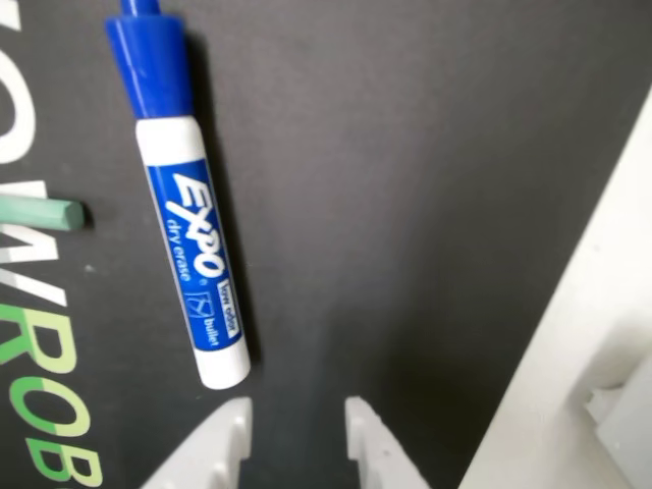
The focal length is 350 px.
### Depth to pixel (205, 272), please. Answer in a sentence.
Pixel (205, 272) lies at roughly 110 millimetres from the camera.

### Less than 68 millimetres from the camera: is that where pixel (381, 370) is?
Nope

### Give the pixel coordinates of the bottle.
I don't see any bottle in this image.

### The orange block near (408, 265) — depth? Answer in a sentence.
I can't tell, because I don't see any orange block.

